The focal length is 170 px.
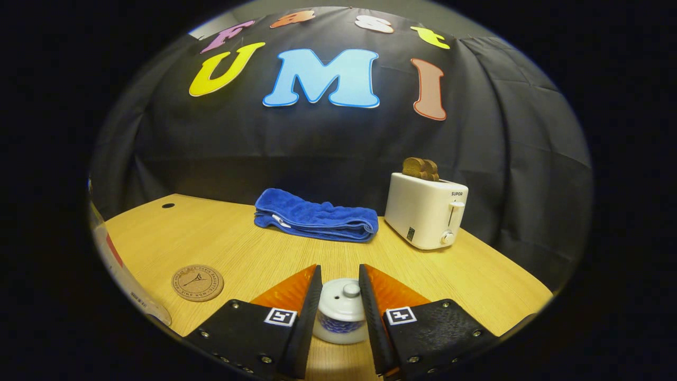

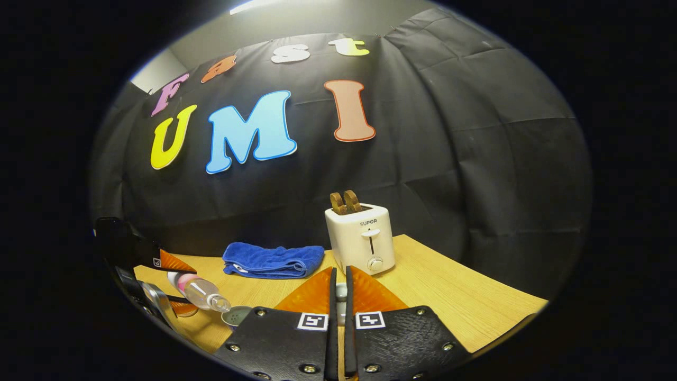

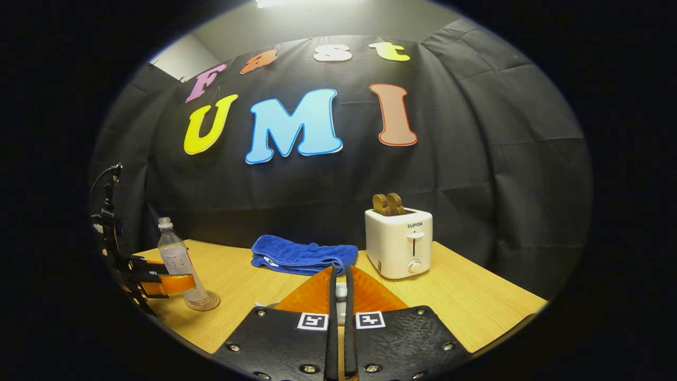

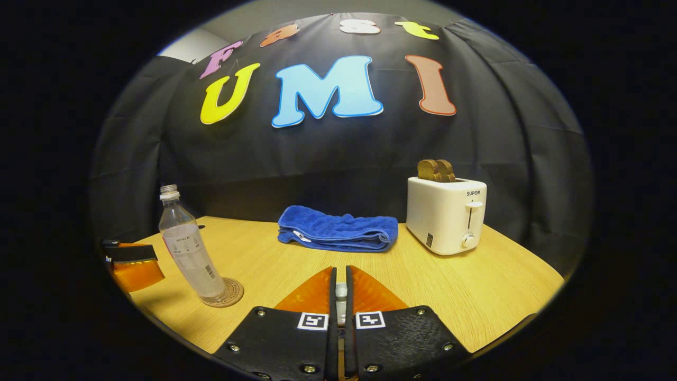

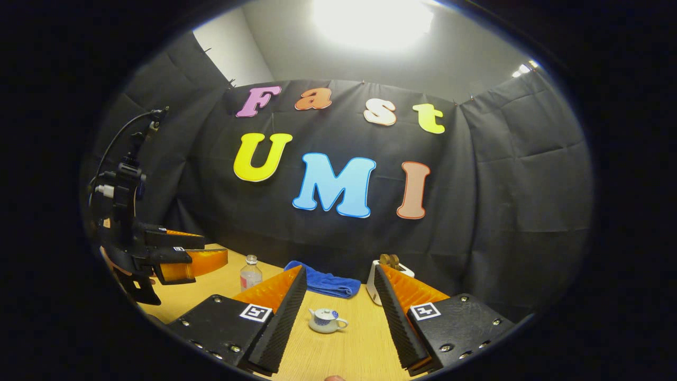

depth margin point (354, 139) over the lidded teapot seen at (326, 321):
21 inches
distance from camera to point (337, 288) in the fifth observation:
23 inches
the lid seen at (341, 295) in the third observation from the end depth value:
4 inches
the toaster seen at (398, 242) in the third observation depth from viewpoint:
12 inches
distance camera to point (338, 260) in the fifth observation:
29 inches
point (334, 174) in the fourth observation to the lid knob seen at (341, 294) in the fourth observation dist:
17 inches
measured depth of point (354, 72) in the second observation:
22 inches
